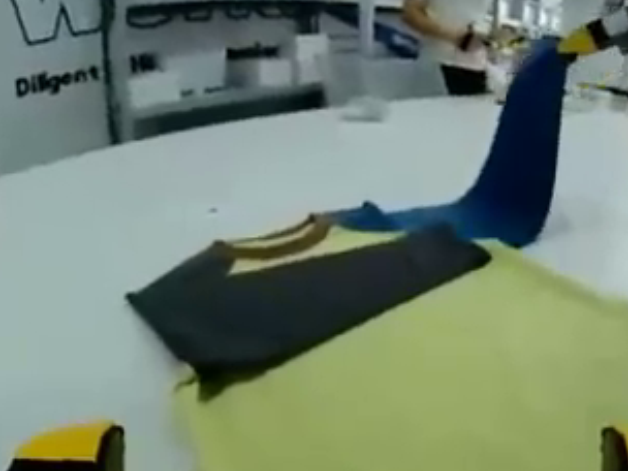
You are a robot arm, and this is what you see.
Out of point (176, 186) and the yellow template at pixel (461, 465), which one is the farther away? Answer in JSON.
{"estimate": "point (176, 186)"}
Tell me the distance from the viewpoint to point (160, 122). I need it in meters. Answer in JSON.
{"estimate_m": 2.494}
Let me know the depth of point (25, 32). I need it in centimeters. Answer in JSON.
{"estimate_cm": 189.4}
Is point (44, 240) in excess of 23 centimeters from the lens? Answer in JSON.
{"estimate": true}
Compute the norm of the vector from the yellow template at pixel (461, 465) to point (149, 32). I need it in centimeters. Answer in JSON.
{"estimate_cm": 276.8}
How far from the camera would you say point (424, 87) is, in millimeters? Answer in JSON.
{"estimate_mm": 1611}
